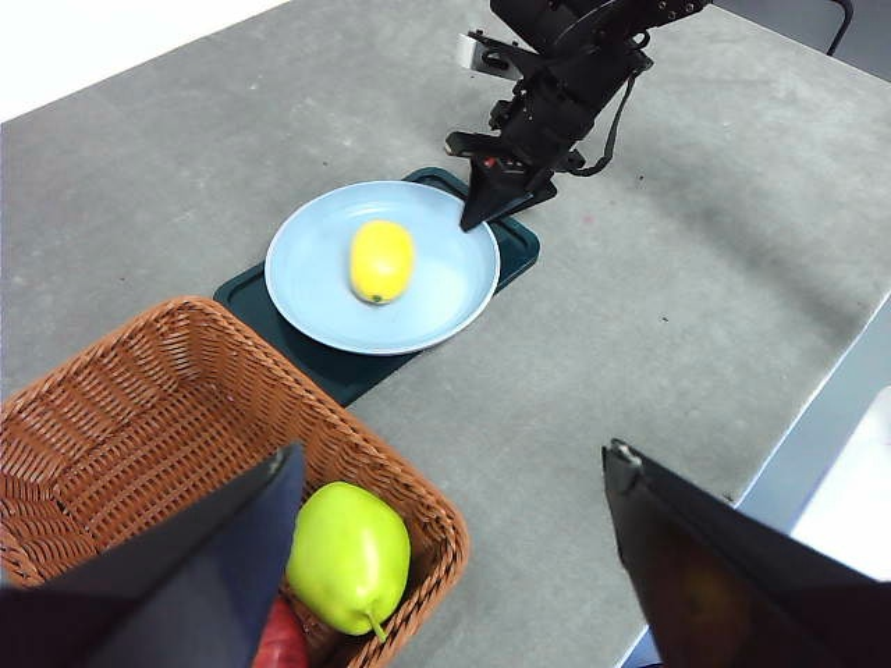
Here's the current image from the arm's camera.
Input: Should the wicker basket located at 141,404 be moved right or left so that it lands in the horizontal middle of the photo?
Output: right
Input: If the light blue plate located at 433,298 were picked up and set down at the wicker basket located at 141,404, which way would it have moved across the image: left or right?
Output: left
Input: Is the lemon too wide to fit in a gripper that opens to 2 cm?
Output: yes
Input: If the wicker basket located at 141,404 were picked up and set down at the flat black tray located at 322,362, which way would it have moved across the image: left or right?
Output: right
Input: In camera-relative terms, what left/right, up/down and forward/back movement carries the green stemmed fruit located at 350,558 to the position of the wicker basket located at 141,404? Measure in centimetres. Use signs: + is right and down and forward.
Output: -17.8, -7.0, +13.1
